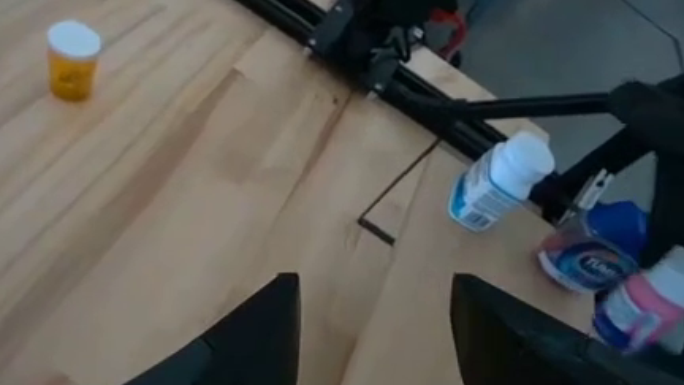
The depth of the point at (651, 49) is 155.8 inches.
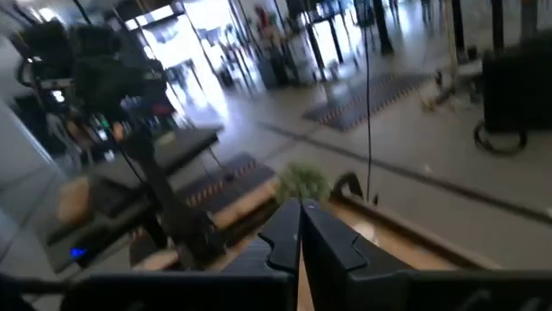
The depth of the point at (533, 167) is 68.8 inches.
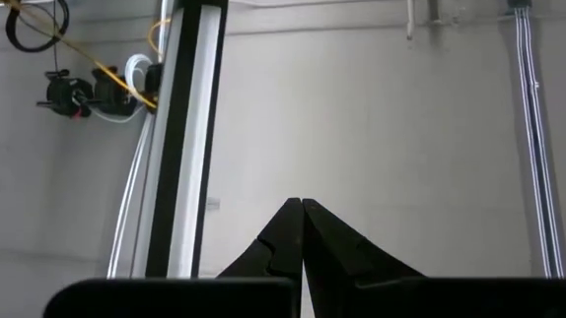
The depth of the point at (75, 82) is 74.1 inches.
